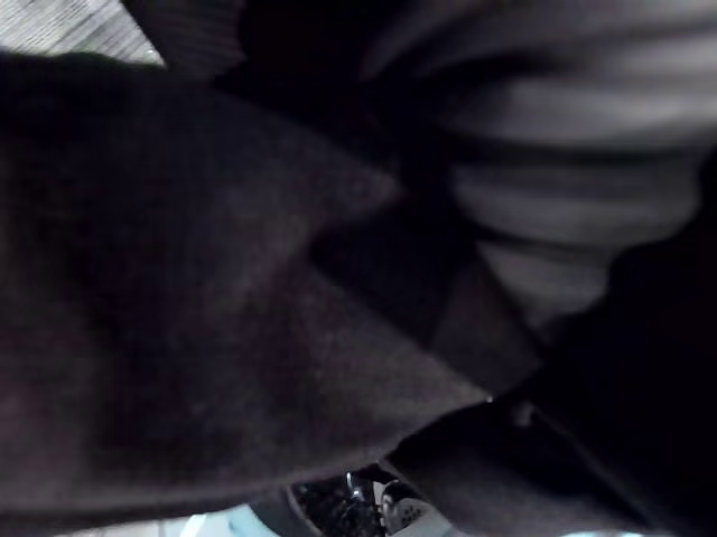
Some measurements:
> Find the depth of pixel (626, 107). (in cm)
approximately 4.9 cm
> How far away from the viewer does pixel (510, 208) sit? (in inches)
approximately 2.4 in
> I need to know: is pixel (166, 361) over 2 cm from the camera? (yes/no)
yes
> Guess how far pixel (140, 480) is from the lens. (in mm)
approximately 43 mm
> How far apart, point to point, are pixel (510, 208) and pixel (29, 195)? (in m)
approximately 0.070 m
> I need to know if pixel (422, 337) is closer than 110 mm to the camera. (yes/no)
yes
